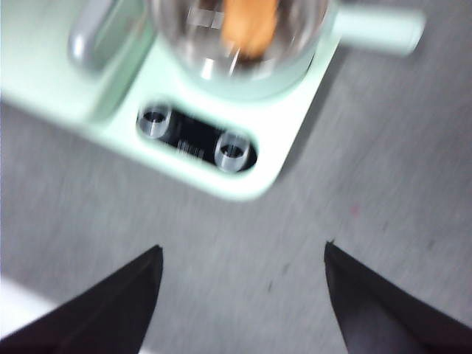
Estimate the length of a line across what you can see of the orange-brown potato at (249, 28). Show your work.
Physical size ≈ 4.5 cm
Edges: (223, 27), (274, 30)
Apparent size = sqrt((274 - 223)^2 + (30 - 27)^2) = 51 px
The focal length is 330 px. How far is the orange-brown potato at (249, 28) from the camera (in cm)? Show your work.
Depth = focal length * physical size / apparent size = 330 * 4.5 / 51 = 29.1 cm
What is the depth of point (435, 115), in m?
0.398
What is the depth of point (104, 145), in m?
0.409
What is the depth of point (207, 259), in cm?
38.6
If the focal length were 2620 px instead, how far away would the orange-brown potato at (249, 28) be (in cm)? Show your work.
Depth = focal length * physical size / apparent size = 2620 * 4.5 / 51 = 231.2 cm
